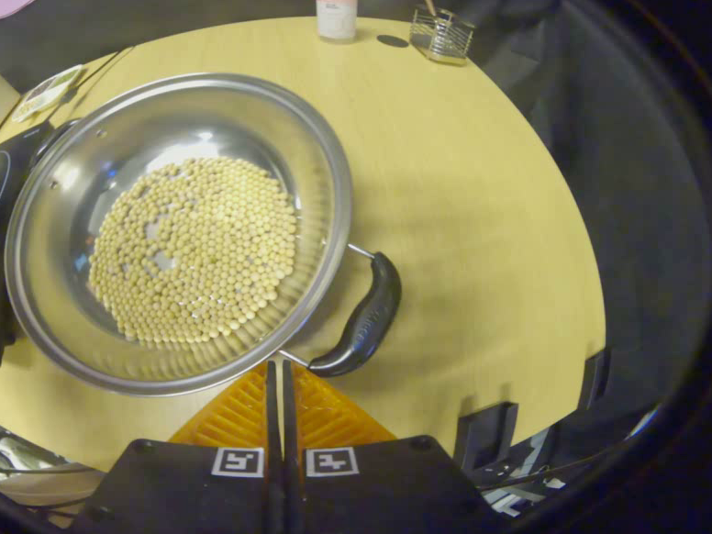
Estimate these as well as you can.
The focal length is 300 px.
From the lens, the wooden table seen at (470, 187) is about 28.2 centimeters away.
The depth of pixel (46, 375) is 14.7 centimeters.
From where the picture was taken, pixel (266, 138) is about 22.3 centimeters away.
Along the camera's viewing axis, pixel (153, 250) is 20.5 centimeters out.
Along the camera's viewing axis, pixel (394, 159) is 27.7 centimeters out.
The steel pot seen at (56, 187) lies at roughly 15.8 centimeters from the camera.
Along the camera's viewing axis, pixel (87, 65) is 27.2 centimeters out.
In camera coordinates, pixel (131, 322) has a depth of 18.3 centimeters.
